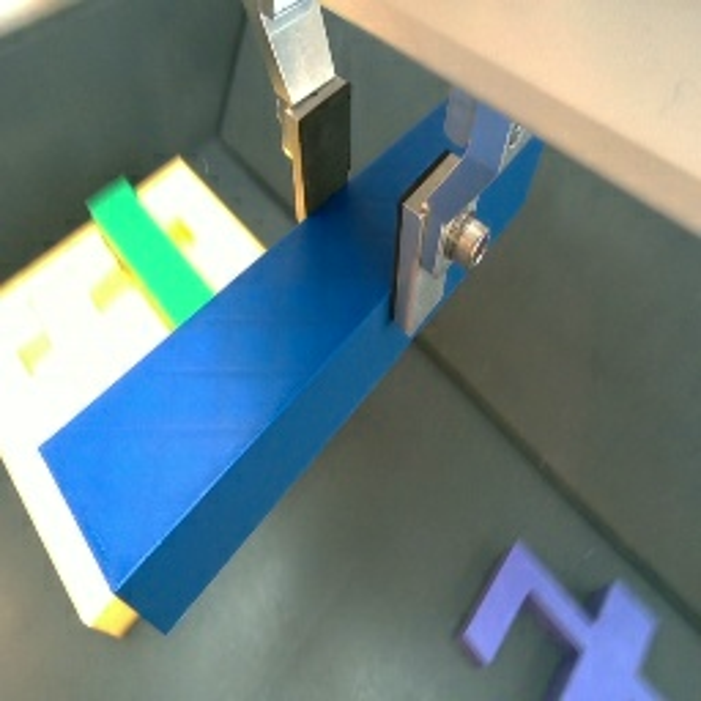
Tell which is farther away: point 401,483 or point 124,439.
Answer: Comparing how far point 401,483 and point 124,439 are from the camera, the farther is point 401,483.
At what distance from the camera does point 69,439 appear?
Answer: From the lens, point 69,439 is about 0.117 meters away.
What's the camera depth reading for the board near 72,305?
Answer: The board near 72,305 lies at roughly 0.357 meters from the camera.
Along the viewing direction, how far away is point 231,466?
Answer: The distance from the camera to point 231,466 is 0.113 meters.
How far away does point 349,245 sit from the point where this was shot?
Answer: Point 349,245 lies at roughly 0.156 meters from the camera.
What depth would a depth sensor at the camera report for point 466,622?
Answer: The picture puts point 466,622 at a depth of 0.300 meters.
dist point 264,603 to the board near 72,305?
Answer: Going straight from point 264,603 to the board near 72,305 covers 0.244 meters.
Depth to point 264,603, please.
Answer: The scene depth at point 264,603 is 0.317 meters.
